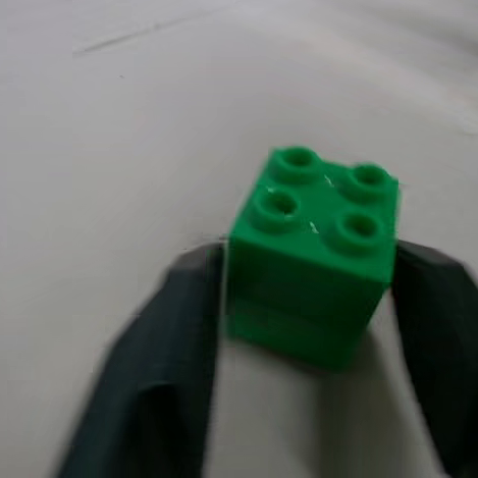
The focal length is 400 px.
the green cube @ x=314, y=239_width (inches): 1.3
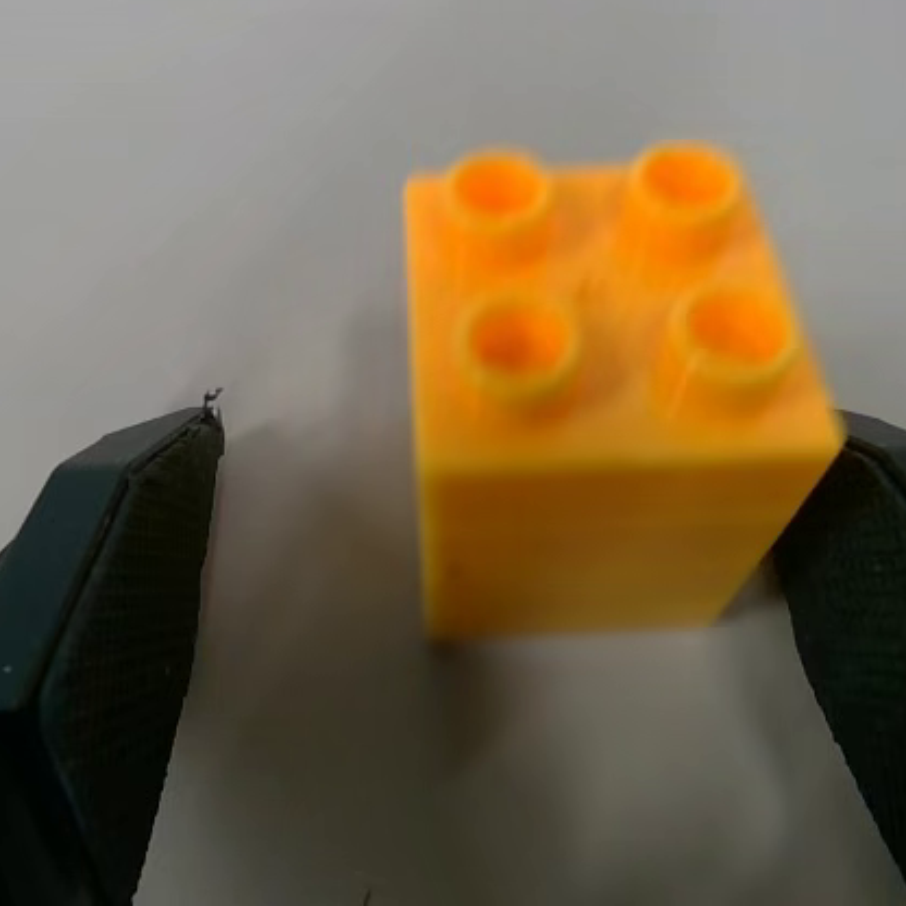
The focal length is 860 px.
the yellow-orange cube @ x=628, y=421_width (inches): 1.3
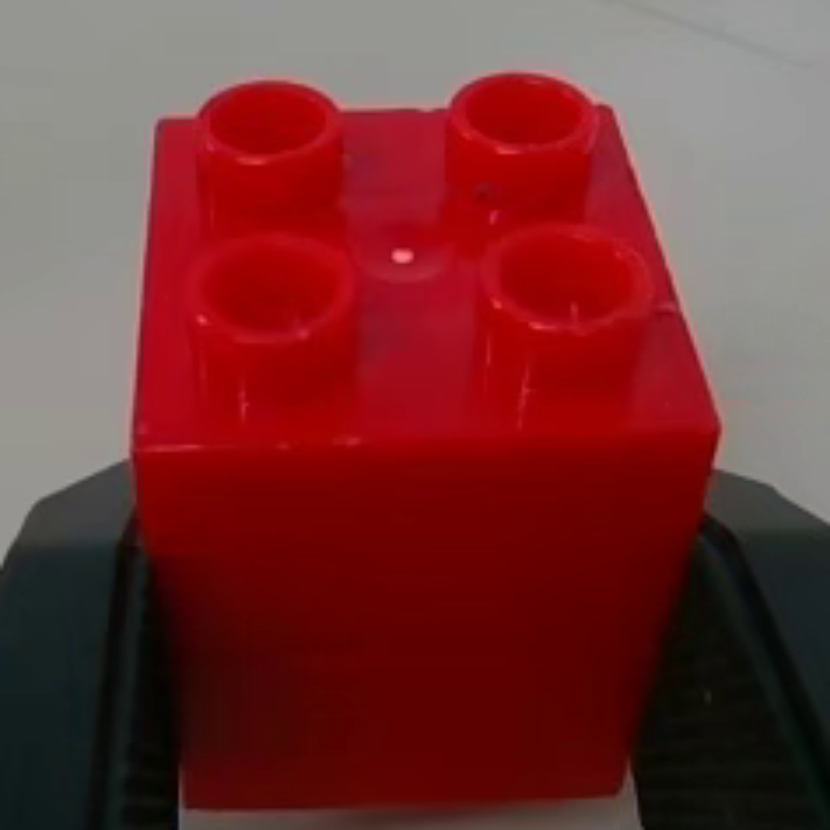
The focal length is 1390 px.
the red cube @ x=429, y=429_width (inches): 1.2
